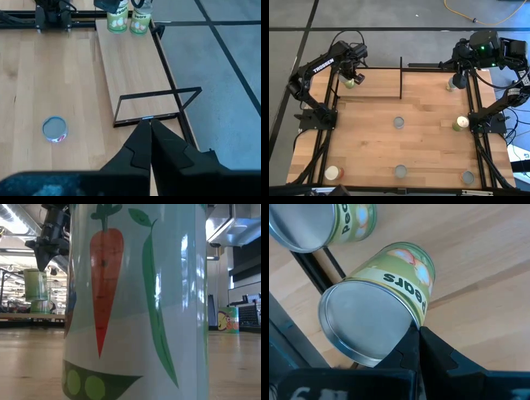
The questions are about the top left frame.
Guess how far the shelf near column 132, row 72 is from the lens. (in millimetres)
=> 629 millimetres.
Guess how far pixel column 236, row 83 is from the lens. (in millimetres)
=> 1896 millimetres.
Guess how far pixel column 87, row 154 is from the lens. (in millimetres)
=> 528 millimetres.
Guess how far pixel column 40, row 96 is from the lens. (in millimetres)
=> 587 millimetres.
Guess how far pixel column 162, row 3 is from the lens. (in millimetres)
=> 2357 millimetres.
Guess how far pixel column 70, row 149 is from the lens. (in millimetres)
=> 528 millimetres.
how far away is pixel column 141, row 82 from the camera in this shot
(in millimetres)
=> 617 millimetres.
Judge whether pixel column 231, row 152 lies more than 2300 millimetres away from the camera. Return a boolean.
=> False
